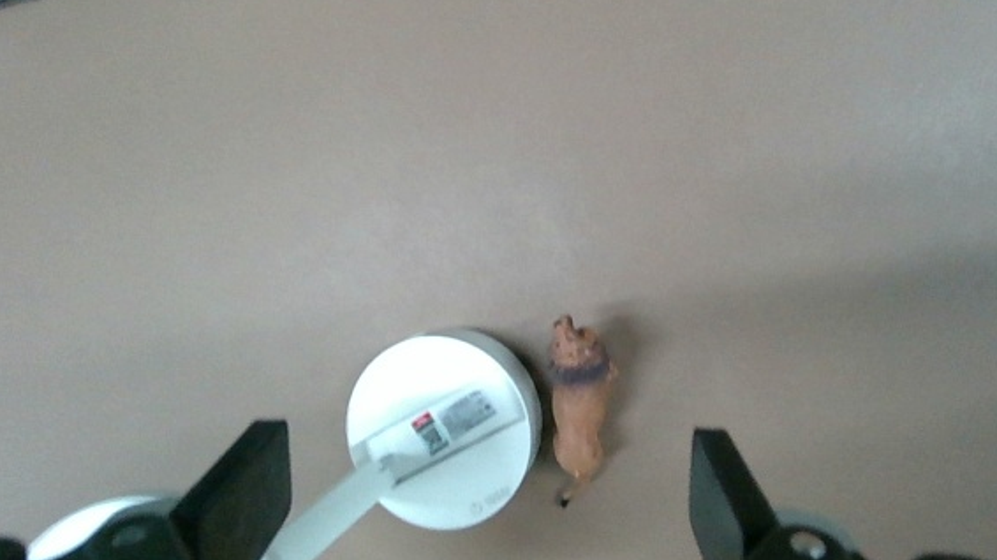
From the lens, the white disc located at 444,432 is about 42.4 centimeters away.
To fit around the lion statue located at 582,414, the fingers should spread 3.3 centimeters.
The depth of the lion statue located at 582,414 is 37.9 centimeters.
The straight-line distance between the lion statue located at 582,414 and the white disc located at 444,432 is 9.7 centimeters.
